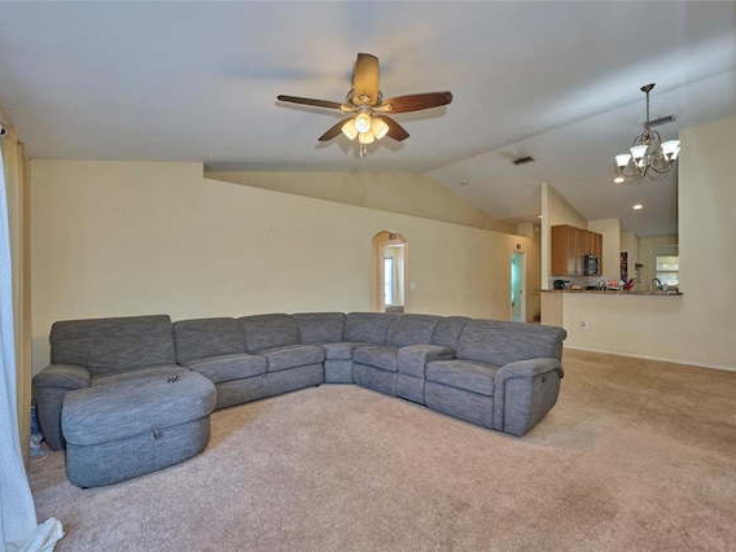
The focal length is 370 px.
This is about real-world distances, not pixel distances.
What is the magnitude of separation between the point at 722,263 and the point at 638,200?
2.46m

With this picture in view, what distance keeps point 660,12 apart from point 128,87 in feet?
12.2

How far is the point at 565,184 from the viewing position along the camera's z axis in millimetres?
6860

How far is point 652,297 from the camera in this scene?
555 centimetres

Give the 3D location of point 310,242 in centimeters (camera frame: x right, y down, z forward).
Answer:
(-87, -50, 553)

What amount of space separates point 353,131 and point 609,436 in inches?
124

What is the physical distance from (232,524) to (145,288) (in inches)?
121

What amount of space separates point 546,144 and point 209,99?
491 cm

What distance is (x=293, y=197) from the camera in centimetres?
534

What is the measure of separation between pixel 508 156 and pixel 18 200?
623cm

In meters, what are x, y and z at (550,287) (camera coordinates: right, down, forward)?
(3.51, 0.22, 7.07)

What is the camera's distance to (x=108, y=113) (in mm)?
2895

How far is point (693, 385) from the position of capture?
4.27 meters

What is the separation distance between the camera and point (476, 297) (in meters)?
8.32

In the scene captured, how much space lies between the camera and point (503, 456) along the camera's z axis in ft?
8.48

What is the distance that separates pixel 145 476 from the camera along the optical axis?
2.37 meters

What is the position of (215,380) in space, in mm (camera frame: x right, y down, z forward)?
(-1438, 986, 3460)

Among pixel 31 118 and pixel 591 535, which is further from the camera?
pixel 31 118

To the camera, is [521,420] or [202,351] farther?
[202,351]

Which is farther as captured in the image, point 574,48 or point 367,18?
point 574,48

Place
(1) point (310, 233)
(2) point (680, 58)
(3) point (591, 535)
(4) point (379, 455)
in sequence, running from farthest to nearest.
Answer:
1. (1) point (310, 233)
2. (2) point (680, 58)
3. (4) point (379, 455)
4. (3) point (591, 535)

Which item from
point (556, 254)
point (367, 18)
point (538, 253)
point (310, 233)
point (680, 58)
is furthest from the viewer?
point (538, 253)

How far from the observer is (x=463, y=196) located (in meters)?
8.27
